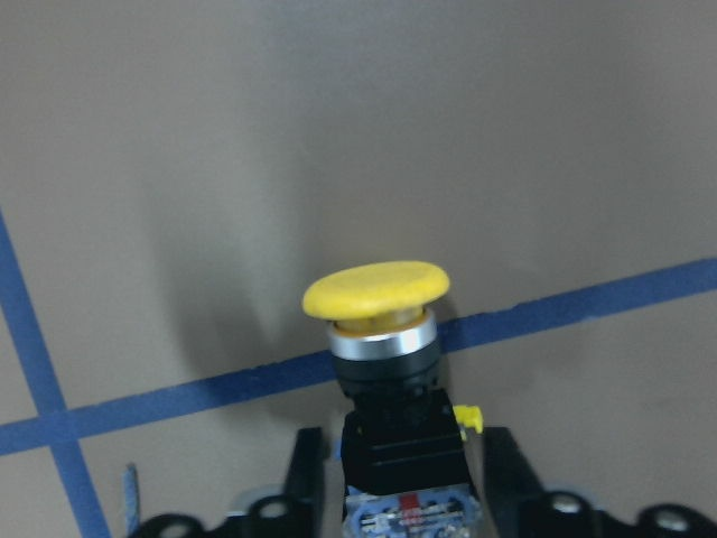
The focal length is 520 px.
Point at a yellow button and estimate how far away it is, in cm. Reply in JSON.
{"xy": [374, 290], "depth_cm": 12.3}
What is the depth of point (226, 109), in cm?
15.0
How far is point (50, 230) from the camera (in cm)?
15.6
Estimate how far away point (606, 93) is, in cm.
14.9
